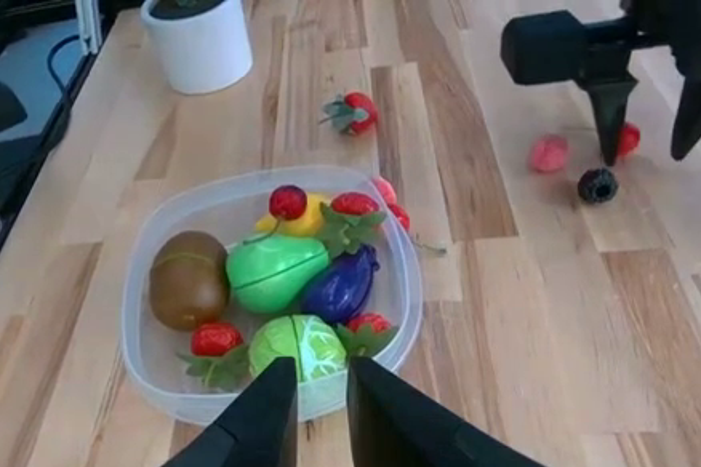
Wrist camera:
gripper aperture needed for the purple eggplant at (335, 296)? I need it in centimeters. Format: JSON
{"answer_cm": 2.8}
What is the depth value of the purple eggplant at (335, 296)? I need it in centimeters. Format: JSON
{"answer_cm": 28.2}
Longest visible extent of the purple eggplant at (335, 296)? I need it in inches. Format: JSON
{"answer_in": 1.8}
